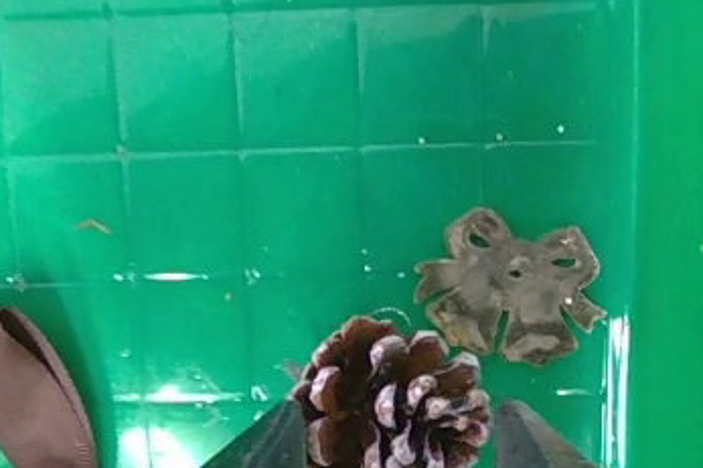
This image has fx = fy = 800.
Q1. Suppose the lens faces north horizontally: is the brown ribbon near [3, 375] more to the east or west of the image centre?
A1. West.

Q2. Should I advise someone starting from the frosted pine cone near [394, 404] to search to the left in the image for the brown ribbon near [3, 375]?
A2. Yes.

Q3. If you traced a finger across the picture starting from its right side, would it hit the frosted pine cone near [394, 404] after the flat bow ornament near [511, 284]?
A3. Yes.

